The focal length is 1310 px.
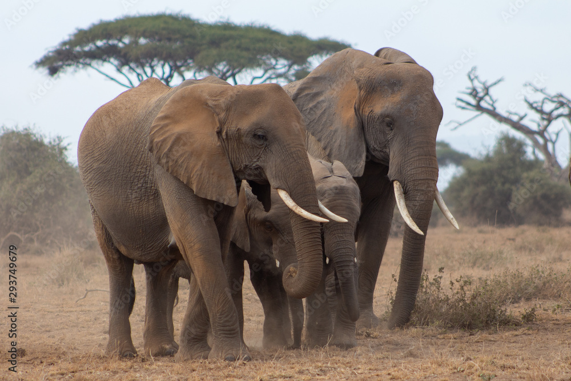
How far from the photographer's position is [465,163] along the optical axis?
166 feet

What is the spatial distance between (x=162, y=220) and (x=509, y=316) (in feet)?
13.5

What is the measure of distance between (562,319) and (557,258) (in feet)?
33.1

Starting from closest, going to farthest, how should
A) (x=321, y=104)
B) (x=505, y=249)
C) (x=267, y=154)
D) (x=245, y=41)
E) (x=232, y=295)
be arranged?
(x=267, y=154) < (x=232, y=295) < (x=321, y=104) < (x=505, y=249) < (x=245, y=41)

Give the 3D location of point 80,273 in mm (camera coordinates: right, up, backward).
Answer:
(-3451, -1402, -22109)

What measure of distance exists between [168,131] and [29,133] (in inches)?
973

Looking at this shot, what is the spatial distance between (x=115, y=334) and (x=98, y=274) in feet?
39.6

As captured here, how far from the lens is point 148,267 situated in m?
12.0

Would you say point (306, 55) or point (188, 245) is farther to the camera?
point (306, 55)

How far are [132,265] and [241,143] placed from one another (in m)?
3.05

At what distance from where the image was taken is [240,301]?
11305mm

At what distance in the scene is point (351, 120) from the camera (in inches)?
503

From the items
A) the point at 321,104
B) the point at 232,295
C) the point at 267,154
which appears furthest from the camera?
the point at 321,104

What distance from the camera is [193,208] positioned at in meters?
9.51

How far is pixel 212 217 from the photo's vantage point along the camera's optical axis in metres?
9.69

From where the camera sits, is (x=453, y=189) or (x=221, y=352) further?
(x=453, y=189)

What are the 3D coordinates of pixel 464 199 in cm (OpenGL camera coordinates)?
(631, -30, -4637)

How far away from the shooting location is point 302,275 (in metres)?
9.15

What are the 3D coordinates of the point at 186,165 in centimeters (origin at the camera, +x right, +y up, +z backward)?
(-70, 18, -933)

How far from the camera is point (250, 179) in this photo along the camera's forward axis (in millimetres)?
9531

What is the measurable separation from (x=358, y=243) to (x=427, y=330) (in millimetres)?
1939

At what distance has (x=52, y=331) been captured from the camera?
14.6m

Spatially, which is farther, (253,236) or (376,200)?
(376,200)
